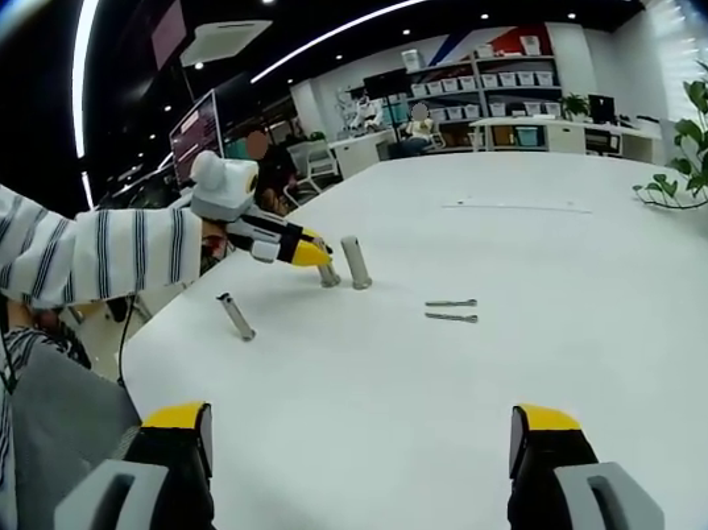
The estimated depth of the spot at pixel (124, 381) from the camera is 29.6 centimetres.
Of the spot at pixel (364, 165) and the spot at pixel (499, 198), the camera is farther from the spot at pixel (364, 165).
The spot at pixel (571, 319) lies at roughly 19.8 centimetres from the camera.
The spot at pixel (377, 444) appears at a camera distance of 16.3 centimetres.
